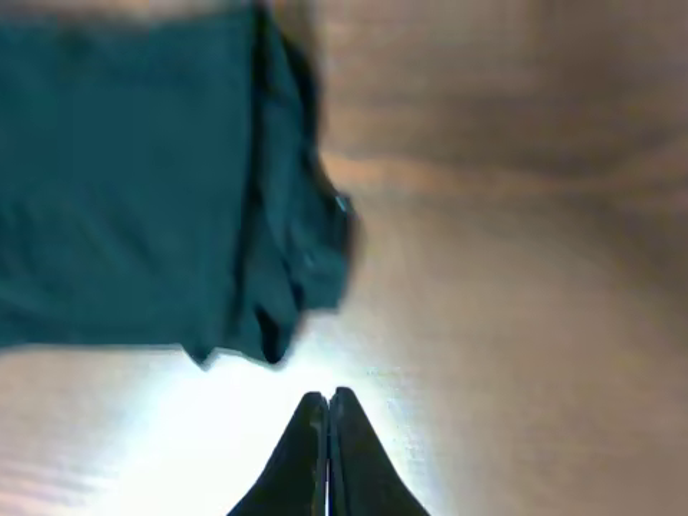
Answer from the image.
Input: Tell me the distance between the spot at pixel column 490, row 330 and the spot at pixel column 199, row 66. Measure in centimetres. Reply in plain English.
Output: My estimate is 19.2 cm.
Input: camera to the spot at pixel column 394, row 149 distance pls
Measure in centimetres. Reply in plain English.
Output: Roughly 22.5 cm from the viewpoint.
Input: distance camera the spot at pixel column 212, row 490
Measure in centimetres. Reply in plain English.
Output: The depth is 22.9 cm.
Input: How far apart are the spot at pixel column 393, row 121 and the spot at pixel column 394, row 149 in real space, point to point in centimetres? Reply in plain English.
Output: About 1.4 cm apart.
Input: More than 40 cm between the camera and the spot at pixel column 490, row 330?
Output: no
